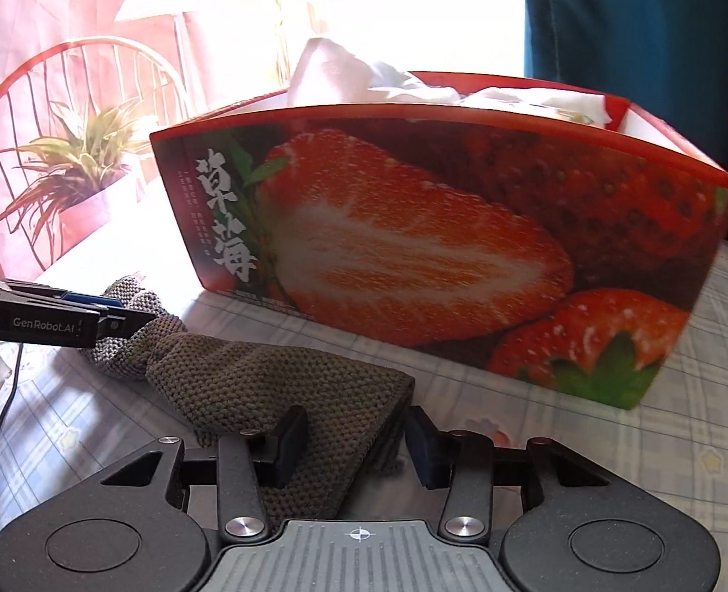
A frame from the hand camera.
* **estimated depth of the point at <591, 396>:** 15.9 centimeters
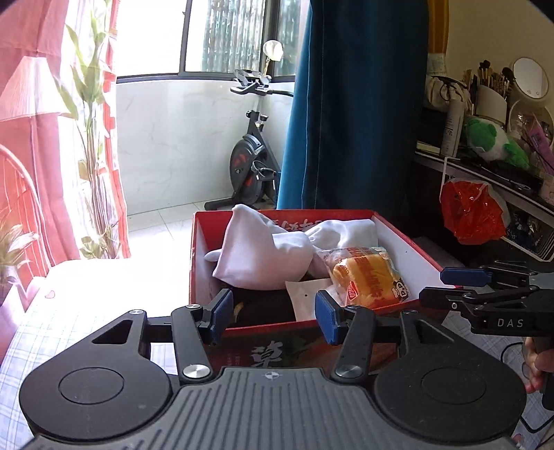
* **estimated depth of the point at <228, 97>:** 183.7 centimeters
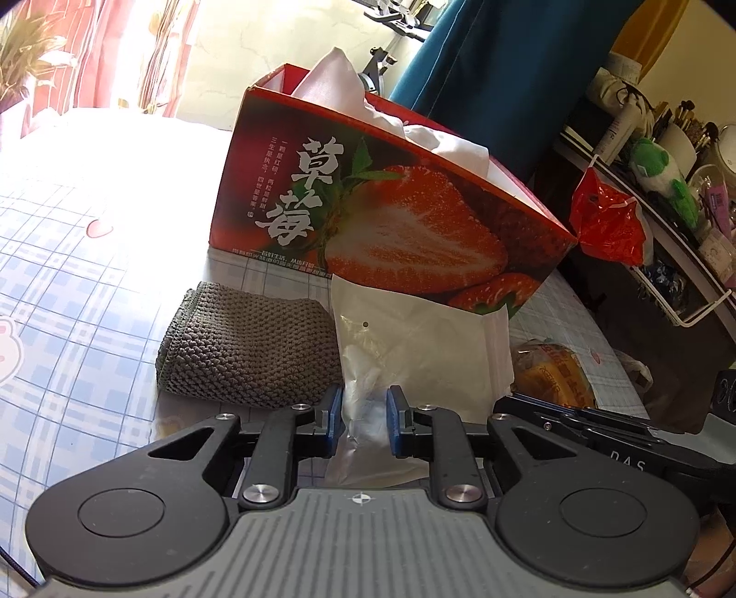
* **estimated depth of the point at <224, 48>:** 134.7 centimeters
